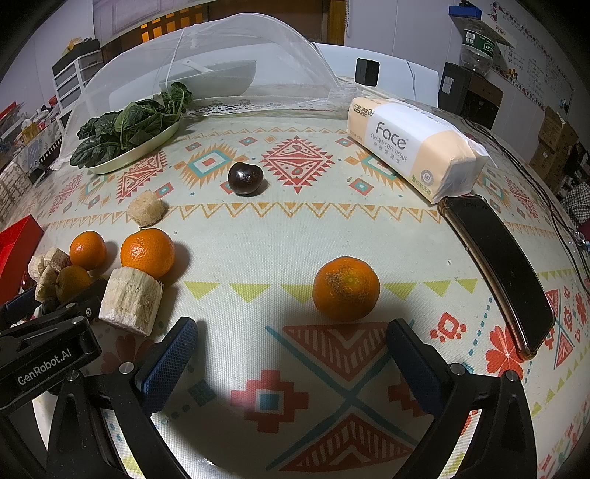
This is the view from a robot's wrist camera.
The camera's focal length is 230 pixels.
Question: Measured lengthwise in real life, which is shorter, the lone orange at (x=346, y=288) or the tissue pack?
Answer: lone orange

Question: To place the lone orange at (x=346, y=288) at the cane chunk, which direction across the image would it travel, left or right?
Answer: left

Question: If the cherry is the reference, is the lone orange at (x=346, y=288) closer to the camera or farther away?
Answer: closer

